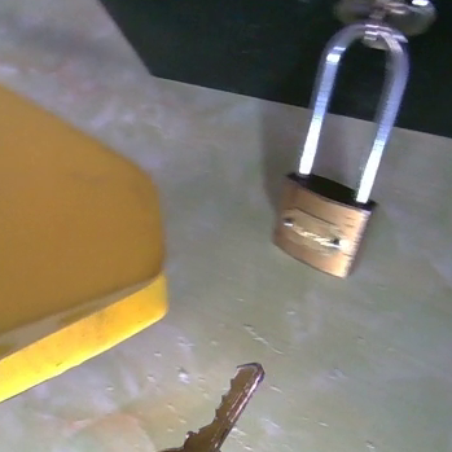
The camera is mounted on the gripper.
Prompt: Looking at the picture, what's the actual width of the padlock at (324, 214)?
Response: 23 mm

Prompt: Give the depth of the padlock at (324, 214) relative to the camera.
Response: 158 mm

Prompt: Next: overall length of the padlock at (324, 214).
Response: 72 mm

